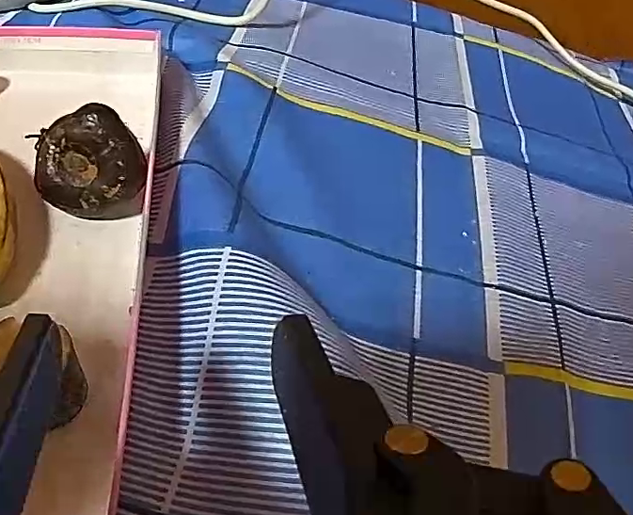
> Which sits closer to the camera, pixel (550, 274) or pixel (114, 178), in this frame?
pixel (114, 178)
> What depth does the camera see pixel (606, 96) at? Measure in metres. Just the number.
0.465
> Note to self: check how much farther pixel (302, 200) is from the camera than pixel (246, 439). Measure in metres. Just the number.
0.103
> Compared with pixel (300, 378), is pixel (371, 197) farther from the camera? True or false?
True
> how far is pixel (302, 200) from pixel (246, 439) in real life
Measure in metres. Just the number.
0.137
